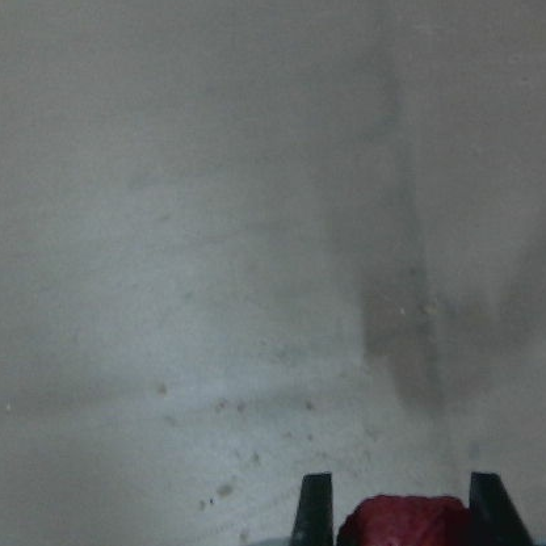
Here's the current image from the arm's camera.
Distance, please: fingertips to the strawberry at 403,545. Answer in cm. ~2.6 cm.
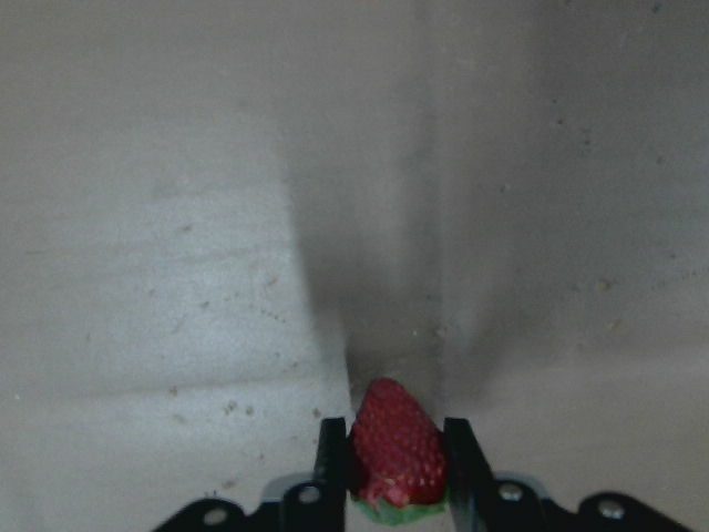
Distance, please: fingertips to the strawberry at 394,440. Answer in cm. ~2.3 cm.
